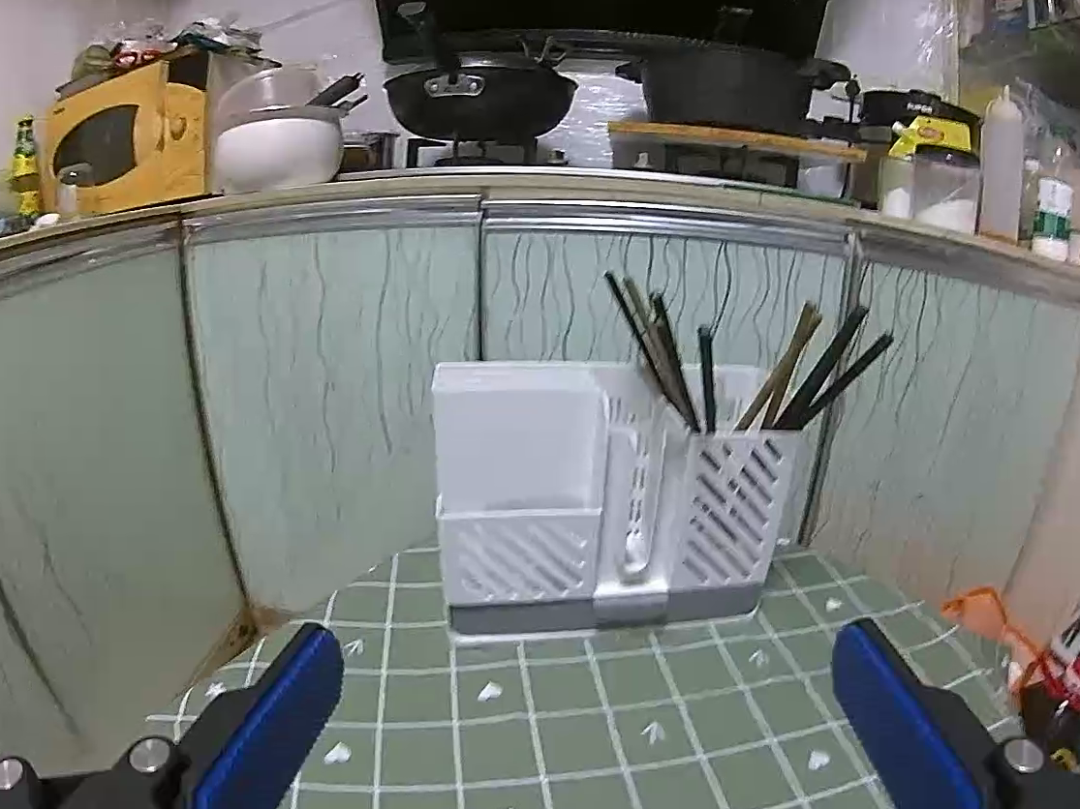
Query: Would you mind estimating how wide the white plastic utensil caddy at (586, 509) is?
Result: 23.8 cm
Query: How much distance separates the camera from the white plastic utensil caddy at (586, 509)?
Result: 38.0 cm
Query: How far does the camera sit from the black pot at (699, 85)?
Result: 76.9 cm
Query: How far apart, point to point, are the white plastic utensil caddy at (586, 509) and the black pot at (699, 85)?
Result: 74.8 cm
